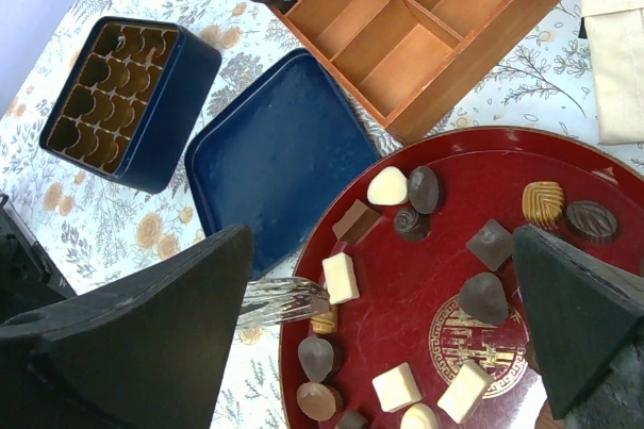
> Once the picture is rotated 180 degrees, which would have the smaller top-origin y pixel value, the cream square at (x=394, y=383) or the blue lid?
the cream square
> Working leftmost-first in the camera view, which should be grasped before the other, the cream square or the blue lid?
the blue lid
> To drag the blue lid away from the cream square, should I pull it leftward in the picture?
yes
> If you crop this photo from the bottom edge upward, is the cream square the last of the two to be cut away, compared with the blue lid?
no
